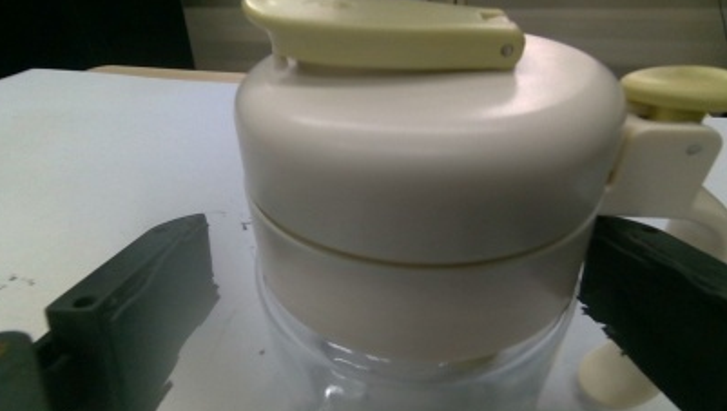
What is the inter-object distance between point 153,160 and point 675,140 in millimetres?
308

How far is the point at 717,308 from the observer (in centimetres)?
6.3

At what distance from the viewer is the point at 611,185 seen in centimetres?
7.9

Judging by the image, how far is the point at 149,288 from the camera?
6.0cm

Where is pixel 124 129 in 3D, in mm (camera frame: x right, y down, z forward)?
(-212, -67, 343)

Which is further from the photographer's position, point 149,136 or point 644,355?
point 149,136

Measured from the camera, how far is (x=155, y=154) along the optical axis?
30.0 cm

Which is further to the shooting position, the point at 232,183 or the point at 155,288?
the point at 232,183

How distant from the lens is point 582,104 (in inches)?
2.40

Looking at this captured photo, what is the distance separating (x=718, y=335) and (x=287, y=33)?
0.085 meters

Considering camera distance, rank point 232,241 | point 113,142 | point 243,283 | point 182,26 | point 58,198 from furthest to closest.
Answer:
1. point 182,26
2. point 113,142
3. point 58,198
4. point 232,241
5. point 243,283

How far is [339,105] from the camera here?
61 mm

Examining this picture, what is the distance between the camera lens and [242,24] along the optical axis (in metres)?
1.541

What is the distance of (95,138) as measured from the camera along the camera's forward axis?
329 millimetres

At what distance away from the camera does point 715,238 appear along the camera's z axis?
0.082m

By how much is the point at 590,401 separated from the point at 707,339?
0.089 metres

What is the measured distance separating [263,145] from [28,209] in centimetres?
26.8

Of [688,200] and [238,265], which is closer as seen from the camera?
[688,200]

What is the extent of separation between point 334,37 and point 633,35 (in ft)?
5.068

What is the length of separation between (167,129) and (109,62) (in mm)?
874

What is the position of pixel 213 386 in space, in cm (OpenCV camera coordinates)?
(-5.6, 6.7, 14.5)

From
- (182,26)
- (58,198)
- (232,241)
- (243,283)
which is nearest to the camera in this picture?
(243,283)

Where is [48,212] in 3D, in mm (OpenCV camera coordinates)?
(-197, 5, 242)
